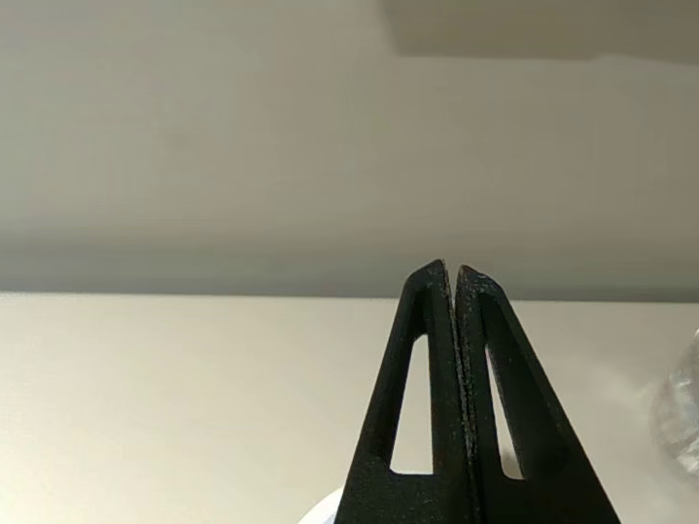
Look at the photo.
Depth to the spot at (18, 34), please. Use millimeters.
It's 282 millimeters away.
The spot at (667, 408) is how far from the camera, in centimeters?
Depth: 28.2 centimeters.
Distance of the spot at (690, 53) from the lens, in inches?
Roughly 10.3 inches.
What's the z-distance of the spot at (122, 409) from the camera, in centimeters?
Roughly 30.7 centimeters.
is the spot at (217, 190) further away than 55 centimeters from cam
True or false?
false
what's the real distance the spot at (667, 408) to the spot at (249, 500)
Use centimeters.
They're about 19.6 centimeters apart.
